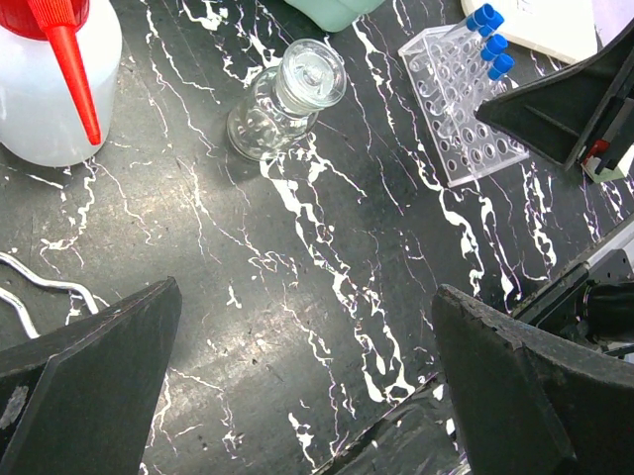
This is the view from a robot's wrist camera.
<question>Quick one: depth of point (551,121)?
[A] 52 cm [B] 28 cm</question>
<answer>B</answer>
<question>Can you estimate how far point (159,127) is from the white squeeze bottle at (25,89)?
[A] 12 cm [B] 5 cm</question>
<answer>A</answer>
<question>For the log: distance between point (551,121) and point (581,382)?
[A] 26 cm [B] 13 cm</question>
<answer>A</answer>
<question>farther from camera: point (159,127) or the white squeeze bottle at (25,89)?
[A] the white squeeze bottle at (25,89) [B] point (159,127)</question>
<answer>B</answer>
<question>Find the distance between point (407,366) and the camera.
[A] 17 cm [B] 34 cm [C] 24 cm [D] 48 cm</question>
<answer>B</answer>
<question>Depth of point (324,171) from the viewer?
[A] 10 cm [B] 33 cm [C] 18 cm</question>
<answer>B</answer>
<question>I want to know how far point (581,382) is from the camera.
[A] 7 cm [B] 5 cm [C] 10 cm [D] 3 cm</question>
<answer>A</answer>
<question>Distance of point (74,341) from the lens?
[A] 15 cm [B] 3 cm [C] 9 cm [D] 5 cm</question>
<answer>C</answer>
